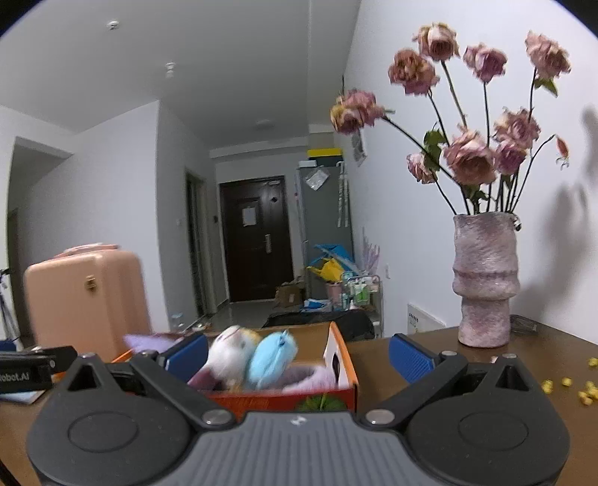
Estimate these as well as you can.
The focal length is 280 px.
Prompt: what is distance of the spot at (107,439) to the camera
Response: 0.04 m

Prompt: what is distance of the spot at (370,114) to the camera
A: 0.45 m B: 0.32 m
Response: B

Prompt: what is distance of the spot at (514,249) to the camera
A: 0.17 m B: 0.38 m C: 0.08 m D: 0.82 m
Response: B

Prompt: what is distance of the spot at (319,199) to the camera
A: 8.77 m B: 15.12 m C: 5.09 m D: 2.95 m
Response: D

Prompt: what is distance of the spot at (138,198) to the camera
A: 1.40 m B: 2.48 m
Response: B

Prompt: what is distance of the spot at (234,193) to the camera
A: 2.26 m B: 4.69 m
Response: B

